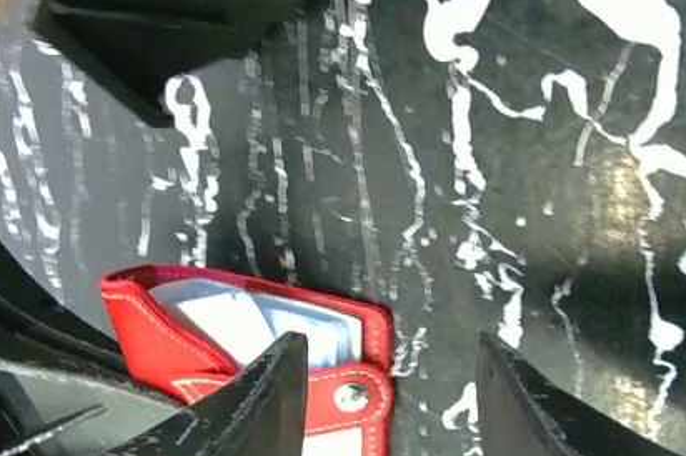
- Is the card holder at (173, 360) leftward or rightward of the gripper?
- left
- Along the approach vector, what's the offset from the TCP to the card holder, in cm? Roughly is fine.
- 3 centimeters
